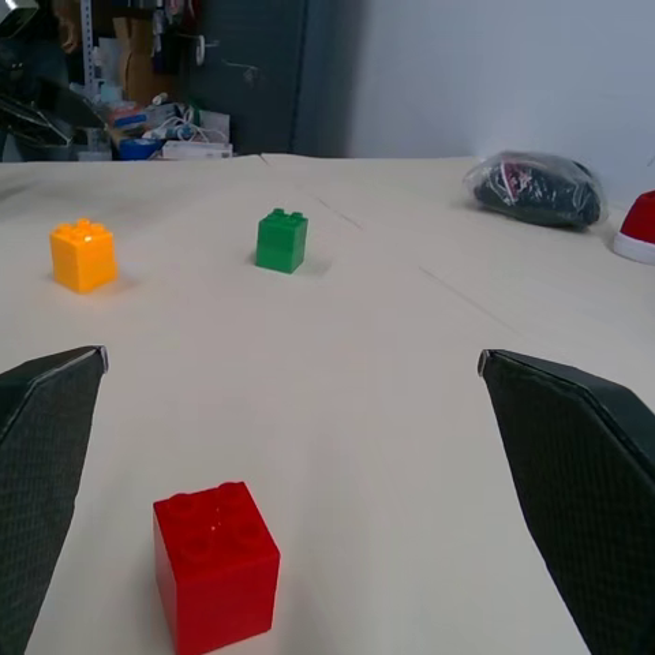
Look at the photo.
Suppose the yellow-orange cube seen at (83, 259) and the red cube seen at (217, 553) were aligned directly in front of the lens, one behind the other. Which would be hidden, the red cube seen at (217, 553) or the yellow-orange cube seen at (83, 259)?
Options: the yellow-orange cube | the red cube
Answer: the yellow-orange cube
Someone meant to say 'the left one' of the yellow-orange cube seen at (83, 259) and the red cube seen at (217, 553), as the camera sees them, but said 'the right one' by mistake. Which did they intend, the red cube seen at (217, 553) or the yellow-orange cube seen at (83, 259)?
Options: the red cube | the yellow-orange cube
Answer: the yellow-orange cube
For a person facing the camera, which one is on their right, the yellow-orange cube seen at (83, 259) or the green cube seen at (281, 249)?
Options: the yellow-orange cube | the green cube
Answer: the yellow-orange cube
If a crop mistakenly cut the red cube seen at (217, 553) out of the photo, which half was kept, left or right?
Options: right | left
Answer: right
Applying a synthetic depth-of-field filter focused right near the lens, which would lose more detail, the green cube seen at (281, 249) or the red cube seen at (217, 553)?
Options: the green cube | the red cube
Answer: the green cube
